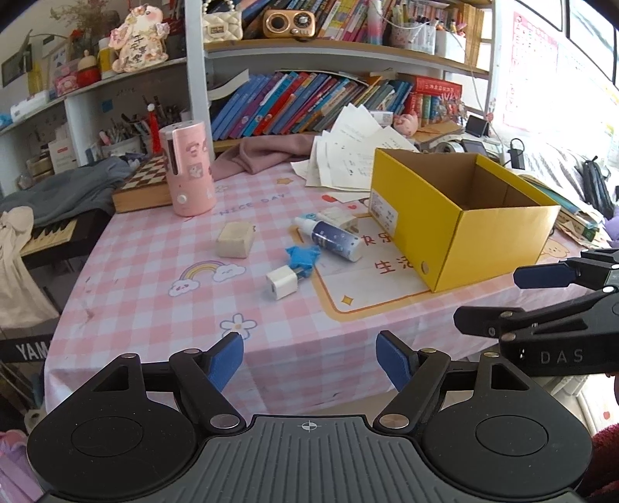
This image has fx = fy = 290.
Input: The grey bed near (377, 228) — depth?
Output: Not in view.
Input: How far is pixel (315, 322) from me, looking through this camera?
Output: Approx. 308mm.
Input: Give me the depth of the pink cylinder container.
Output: Approx. 433mm.
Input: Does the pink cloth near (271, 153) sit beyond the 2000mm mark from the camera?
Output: No.
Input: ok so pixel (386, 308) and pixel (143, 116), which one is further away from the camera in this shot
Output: Pixel (143, 116).
